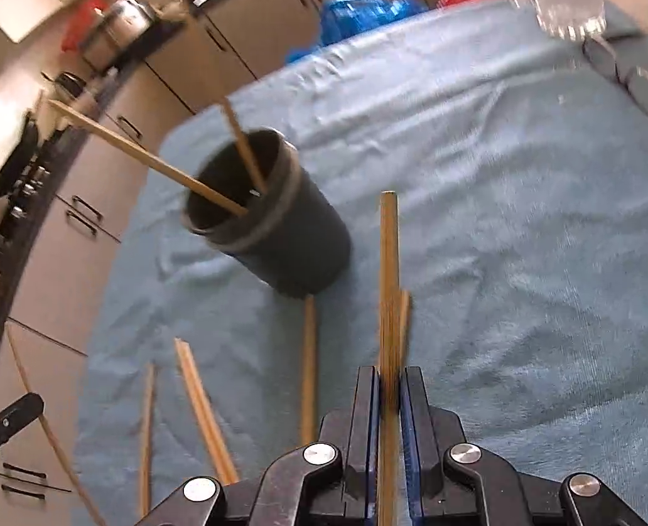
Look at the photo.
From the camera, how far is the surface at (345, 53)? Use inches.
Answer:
18.0in
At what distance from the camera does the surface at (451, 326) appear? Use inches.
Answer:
8.6in
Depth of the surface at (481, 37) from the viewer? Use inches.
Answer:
13.7in
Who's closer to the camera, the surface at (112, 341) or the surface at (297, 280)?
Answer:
The surface at (297, 280)
